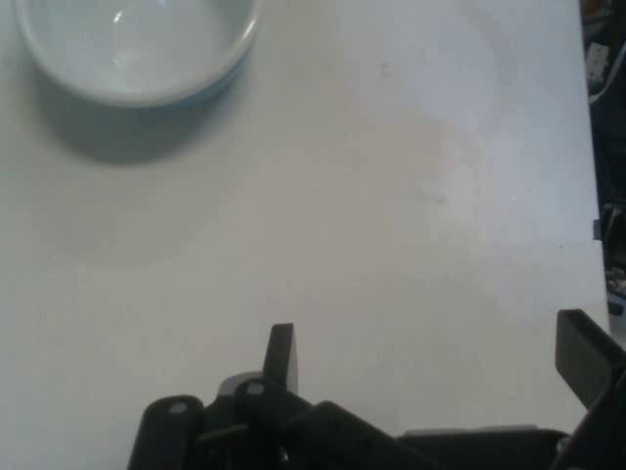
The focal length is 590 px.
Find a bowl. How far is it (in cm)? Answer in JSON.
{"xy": [137, 44], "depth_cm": 38.3}
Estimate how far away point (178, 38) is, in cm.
38.5
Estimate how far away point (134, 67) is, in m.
0.377
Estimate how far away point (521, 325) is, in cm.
36.7
